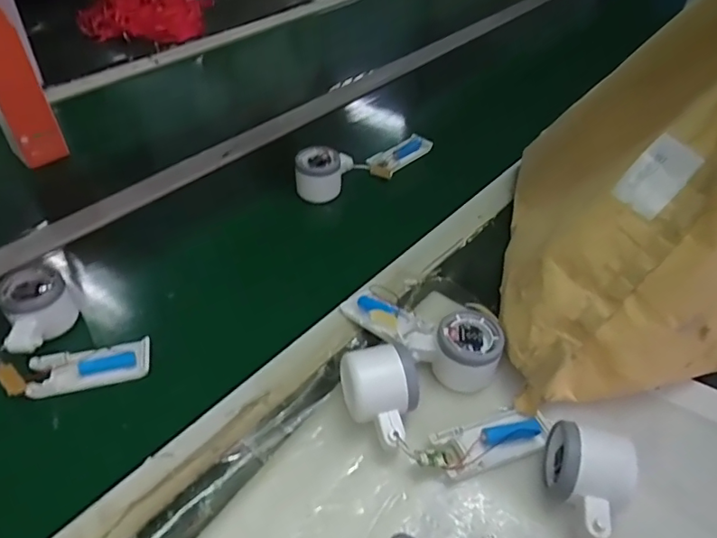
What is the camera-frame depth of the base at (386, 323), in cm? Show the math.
Opposite edges: (344, 301), (434, 349)
True size across the line of sight ≈ 9.9 cm
Size in pixels = √((434 - 344)² + (349 - 301)²) = 102 px
Focal length ≈ 530 px
Depth = focal length · true size / size in pixels = 530 · 9.9 / 102 = 51.4 cm
